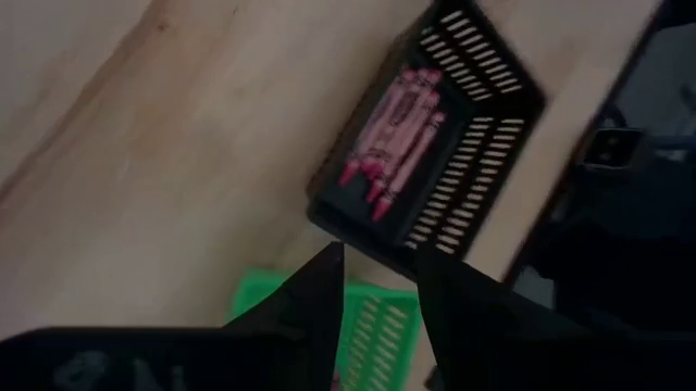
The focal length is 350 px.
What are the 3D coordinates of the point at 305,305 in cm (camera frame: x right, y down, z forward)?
(-0.8, 2.0, 6.5)

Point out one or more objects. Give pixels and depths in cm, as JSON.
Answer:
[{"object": "black slotted basket", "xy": [479, 152], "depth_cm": 25.4}]

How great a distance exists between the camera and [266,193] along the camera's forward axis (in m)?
0.22

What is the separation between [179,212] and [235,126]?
0.06m

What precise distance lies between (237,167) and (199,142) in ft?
0.08

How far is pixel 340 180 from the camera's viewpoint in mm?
231

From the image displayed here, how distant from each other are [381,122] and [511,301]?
18.2 cm

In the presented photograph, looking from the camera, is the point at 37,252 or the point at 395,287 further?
the point at 395,287

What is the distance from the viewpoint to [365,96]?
0.727 feet

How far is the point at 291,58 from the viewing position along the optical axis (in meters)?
0.21

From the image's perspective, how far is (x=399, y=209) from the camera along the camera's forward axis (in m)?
0.26

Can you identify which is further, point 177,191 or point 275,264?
point 275,264

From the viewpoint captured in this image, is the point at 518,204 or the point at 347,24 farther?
the point at 518,204

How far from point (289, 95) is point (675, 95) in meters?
0.46

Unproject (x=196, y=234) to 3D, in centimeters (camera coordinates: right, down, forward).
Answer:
(-9.0, 2.1, 20.4)

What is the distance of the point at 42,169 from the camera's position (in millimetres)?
169

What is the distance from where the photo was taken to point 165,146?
0.19 meters

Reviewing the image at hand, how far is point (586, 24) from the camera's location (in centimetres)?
32.4
